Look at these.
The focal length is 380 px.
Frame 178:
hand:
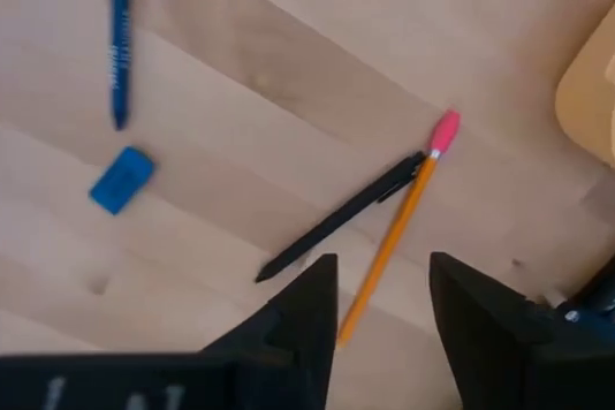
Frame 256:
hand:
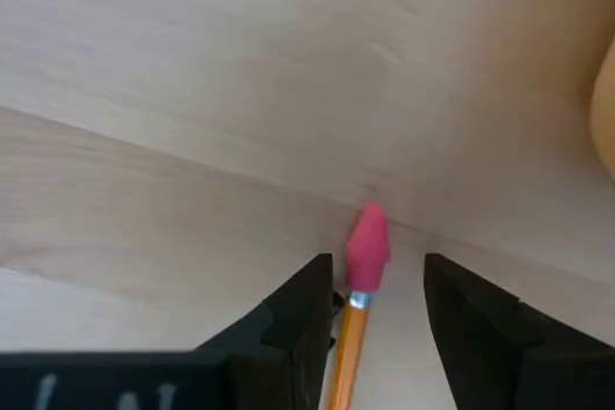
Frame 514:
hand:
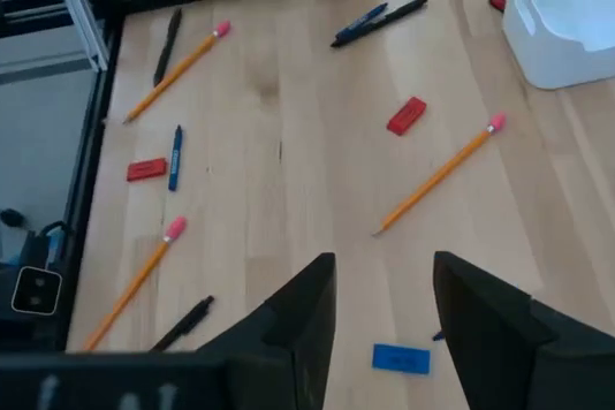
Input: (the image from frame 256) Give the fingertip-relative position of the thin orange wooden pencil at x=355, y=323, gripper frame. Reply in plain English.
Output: Estimate: 1.0 centimeters left, 1.8 centimeters down and 0.2 centimeters back.
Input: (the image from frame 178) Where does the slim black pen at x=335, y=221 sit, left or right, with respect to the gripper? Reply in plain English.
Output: Looks like left.
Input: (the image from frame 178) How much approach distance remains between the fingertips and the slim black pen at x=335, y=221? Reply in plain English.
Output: Something like 13.2 centimeters.
